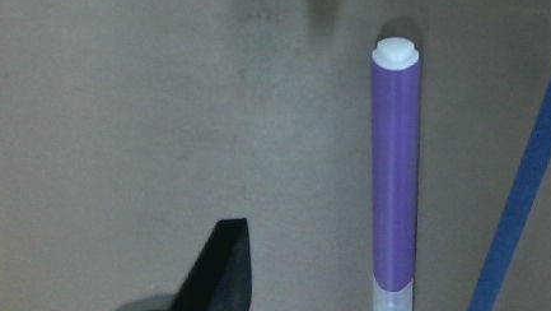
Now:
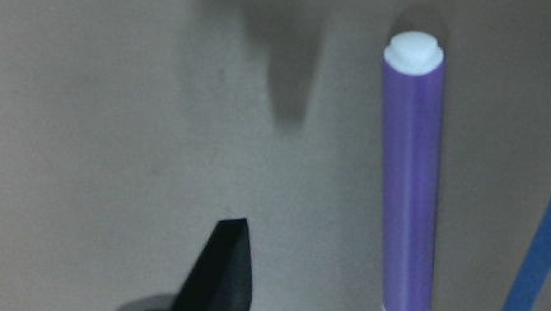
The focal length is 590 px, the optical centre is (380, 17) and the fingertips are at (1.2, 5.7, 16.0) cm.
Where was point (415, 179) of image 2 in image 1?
[398, 159]
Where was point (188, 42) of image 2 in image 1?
[216, 46]
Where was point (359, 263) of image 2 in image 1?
[353, 239]
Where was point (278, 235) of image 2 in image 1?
[285, 213]
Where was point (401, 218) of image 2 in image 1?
[387, 195]
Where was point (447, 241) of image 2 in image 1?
[427, 219]
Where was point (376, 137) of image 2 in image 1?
[366, 126]
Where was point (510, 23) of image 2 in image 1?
[473, 30]
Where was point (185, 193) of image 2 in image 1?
[208, 175]
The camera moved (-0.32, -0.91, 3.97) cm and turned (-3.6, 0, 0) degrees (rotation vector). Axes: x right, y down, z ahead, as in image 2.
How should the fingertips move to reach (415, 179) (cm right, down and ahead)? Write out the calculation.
Match in image 1: (398, 159)
Lens distortion: small
Corrected for the turn = (398, 159) rotated by (3.6, 0, 0) degrees = (398, 120)
Parallax in y = 120 - 179 = -59 px
Pixels from centre = 120 - 17 = 103 px
Depth = (focal length * move down - pixels from centre * move ahead) / parallax = (590 * (-0.91) - 103 * 3.97) / (-59) = (-536.9 - 408.91) / (-59) = -945.81 / (-59) = 16.0 cm
Right of the camera = (x - centre x) * depth / focal length = (415 - 380) * 16.0 / 590 = 0.9 cm
Down from the camera = (y - centre y) * depth / focal length = (179 - 17) * 16.0 / 590 = 4.4 cm
Offset = (right, down, depth) - fingertips = (0.9, 4.4, 16.0) - (1.2, 5.7, 16.0) = (-0.3, -1.3, 0.0) cm
Between the fingers? maybe
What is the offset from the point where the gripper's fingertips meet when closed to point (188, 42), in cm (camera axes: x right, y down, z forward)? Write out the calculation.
Match in image 1: (216, 46)
Lens distortion: small
Corrected for the turn = (216, 46) rotated by (3.6, 0, 0) degrees = (216, 9)
Parallax in y = 9 - 42 = -33 px
Pixels from centre = 9 - 17 = -8 px
Depth = (focal length * move down - pixels from centre * move ahead) / parallax = (590 * (-0.91) - (-8) * 3.97) / (-33) = (-536.9 - (-31.76)) / (-33) = -505.14 / (-33) = 15.3 cm
Right of the camera = (x - centre x) * depth / focal length = (188 - 380) * 15.3 / 590 = -5.0 cm
Down from the camera = (y - centre y) * depth / focal length = (42 - 17) * 15.3 / 590 = 0.6 cm
Offset = (right, down, depth) - fingertips = (-5.0, 0.6, 15.3) - (1.2, 5.7, 16.0) = (-6.2, -5.1, -0.7) cm
Between the fingers? no
